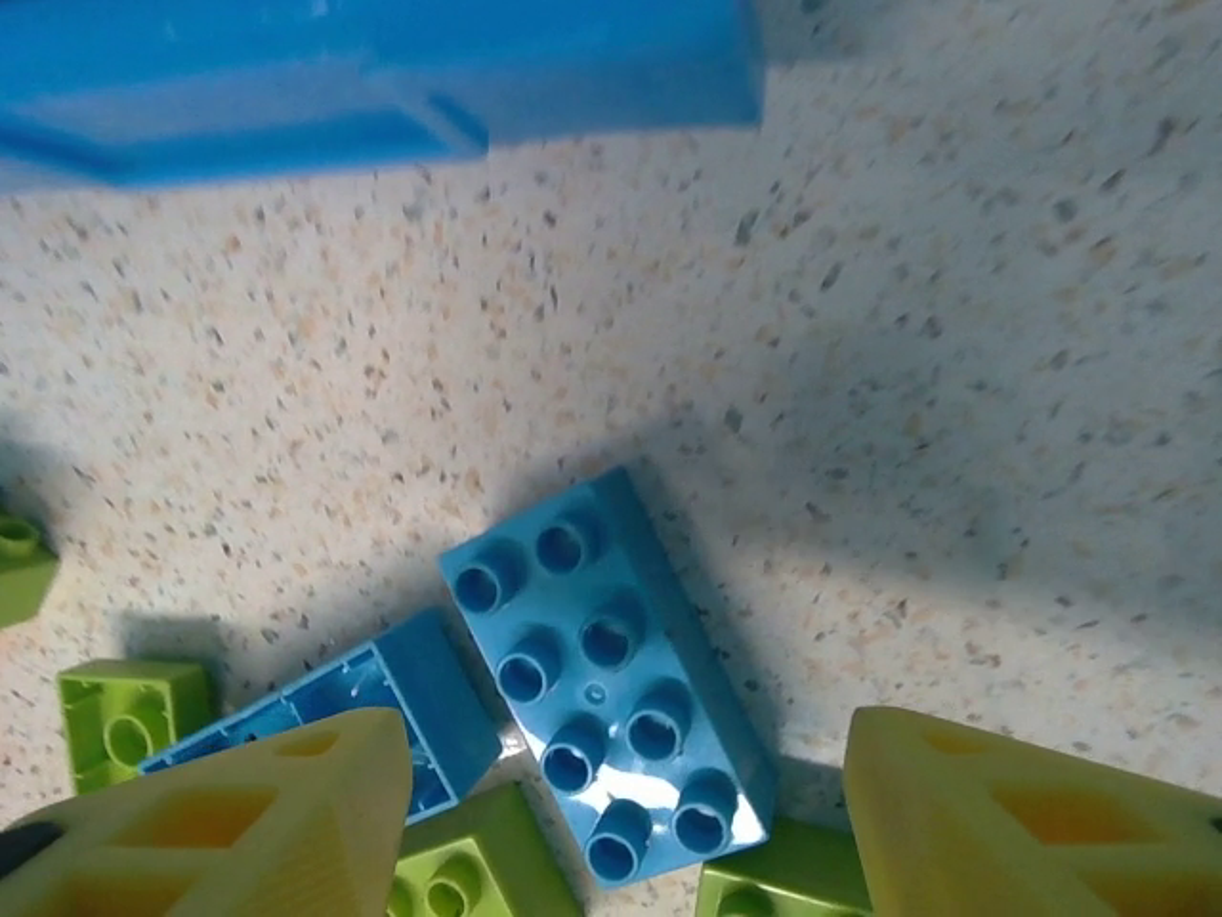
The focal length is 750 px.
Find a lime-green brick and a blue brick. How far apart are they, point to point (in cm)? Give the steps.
Lime-green brick: at (125, 707), depth ~ 16.5 cm
Blue brick: at (659, 772), depth ~ 12.0 cm
Offset in the image plane ~ 11.6 cm
Depth offset = 16.5 - 12.0 = 4.5 cm
Total distance = sqrt(offset in the image plane**2 + depth offset**2) = sqrt(11.6**2 + 4.5**2) = 12.4 cm
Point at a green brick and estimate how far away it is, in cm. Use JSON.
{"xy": [472, 860], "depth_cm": 13.3}
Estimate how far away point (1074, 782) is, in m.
0.069
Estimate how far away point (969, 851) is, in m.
0.062
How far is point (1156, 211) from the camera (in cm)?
10.8
